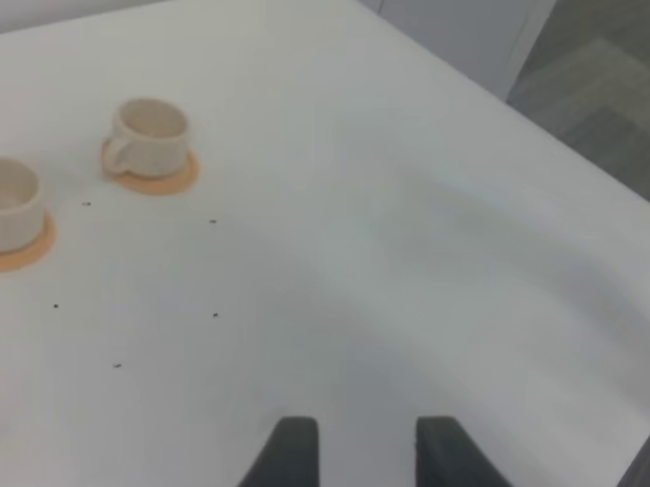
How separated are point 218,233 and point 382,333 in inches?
5.49

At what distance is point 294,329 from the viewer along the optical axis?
523 mm

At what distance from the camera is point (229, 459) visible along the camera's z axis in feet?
1.471

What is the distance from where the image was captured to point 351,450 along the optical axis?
47.2cm

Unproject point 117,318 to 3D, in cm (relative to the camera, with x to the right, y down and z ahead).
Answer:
(-13.0, 4.7, 49.3)

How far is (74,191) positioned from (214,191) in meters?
0.099

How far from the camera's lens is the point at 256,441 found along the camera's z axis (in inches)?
18.10

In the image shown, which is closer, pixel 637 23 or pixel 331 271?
pixel 331 271

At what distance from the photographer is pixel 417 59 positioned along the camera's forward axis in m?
0.799

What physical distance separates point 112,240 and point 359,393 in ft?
0.647

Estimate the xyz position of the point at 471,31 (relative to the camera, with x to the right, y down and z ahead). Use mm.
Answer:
(237, -344, 1250)

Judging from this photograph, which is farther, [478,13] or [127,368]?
[478,13]

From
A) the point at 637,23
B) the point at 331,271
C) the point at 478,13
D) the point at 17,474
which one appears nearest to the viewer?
the point at 17,474

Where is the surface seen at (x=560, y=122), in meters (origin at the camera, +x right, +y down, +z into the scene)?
(0.612, -0.314, 1.996)

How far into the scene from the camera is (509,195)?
68.7cm

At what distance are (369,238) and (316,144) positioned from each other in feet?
0.360

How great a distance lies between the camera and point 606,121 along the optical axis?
206.4 centimetres

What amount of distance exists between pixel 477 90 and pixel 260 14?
0.232 metres

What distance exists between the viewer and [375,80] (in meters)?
0.750

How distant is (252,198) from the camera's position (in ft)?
1.956

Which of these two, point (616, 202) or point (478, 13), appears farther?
point (478, 13)

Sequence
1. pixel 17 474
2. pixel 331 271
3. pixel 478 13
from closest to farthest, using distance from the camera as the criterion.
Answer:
pixel 17 474 < pixel 331 271 < pixel 478 13

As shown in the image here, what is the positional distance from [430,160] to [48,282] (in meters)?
0.345
